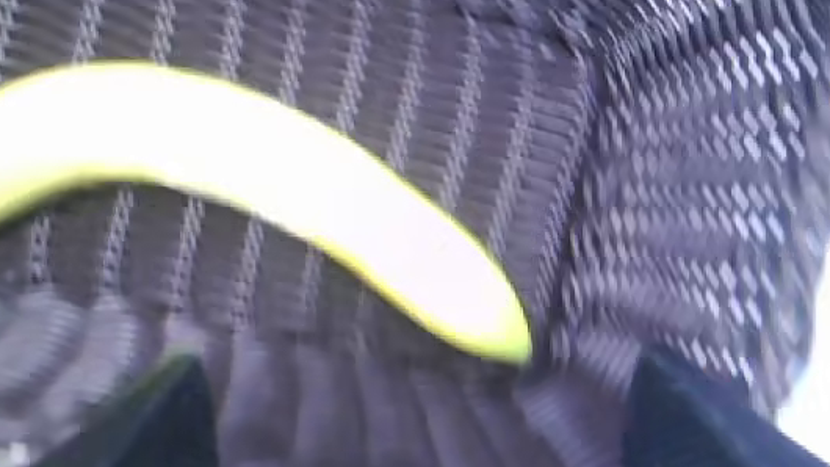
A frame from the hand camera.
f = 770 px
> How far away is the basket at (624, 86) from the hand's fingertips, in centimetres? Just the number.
17.7
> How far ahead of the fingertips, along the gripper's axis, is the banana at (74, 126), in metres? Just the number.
0.136
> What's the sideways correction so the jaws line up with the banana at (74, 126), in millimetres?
106 to the left
